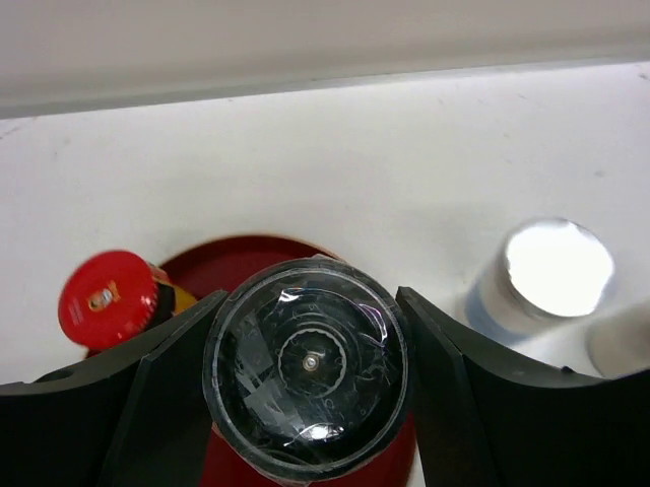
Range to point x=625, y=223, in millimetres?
375 mm.
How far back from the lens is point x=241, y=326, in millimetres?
119 mm.
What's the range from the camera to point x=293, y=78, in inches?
Depth: 19.5 in.
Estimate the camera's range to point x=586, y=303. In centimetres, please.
It's about 20.9 cm away.
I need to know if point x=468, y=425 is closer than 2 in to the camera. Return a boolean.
False
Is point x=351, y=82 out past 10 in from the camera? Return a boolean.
True
